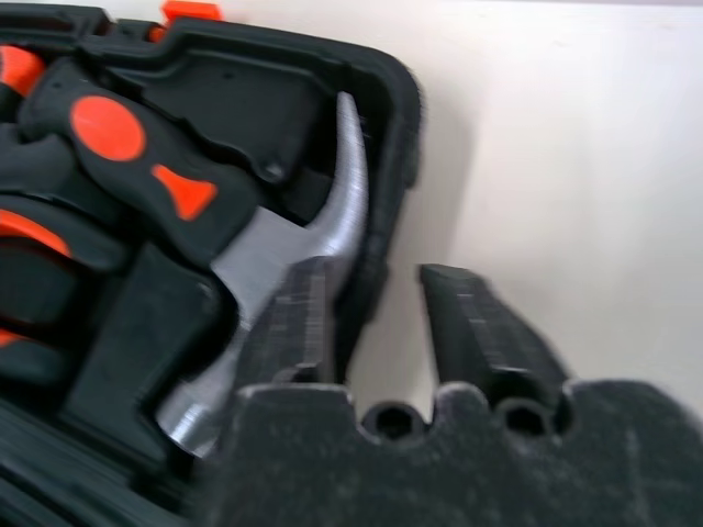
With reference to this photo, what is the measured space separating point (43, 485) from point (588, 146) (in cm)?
18.8

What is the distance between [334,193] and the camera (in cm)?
12.3

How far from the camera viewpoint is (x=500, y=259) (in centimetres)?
13.5

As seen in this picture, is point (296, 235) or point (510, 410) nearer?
point (510, 410)

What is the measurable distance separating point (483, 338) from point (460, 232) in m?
0.073

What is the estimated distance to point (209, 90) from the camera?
0.148 metres

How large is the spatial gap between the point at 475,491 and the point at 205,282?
0.097 meters

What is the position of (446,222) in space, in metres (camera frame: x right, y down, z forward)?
(0.033, -0.013, 0.143)

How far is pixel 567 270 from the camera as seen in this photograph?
0.130m

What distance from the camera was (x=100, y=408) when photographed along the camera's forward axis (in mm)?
125

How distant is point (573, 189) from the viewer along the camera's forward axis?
0.446 ft

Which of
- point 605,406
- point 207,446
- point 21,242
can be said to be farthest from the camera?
point 21,242

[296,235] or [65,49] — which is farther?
[65,49]

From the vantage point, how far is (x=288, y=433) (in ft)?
0.194

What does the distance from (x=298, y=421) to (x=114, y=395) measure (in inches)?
3.59

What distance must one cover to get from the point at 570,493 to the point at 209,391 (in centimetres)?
9.2

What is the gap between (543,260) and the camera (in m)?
0.132

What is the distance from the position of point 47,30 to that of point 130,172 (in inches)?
3.19

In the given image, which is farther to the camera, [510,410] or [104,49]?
[104,49]

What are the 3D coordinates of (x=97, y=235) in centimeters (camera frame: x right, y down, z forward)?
(-8.1, -0.8, 14.0)

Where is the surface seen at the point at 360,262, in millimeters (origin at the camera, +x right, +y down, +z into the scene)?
(4, 1, 118)

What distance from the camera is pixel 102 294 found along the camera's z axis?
14.3 cm

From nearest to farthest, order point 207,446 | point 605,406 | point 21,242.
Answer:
point 605,406, point 207,446, point 21,242
